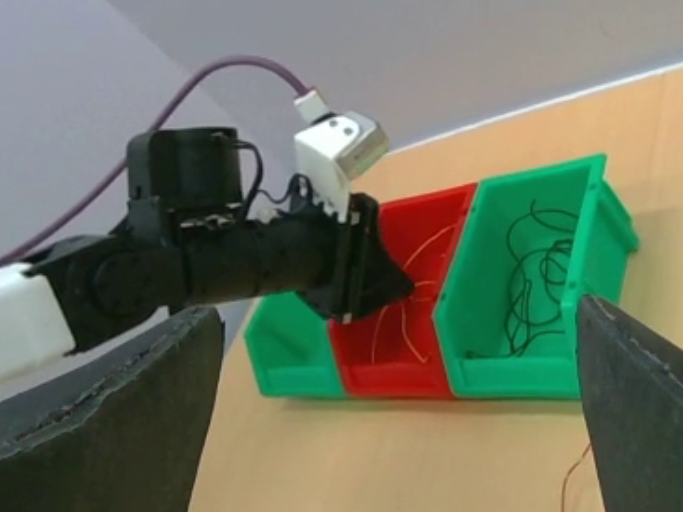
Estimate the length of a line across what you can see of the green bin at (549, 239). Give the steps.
Actual size ≈ 19.4 cm
Edges: (494, 398), (577, 161)
Apparent size = √((577 - 494)² + (398 - 161)²) = 251 px
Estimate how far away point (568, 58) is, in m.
0.753
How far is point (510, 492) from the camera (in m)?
0.519
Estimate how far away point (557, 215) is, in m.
0.626
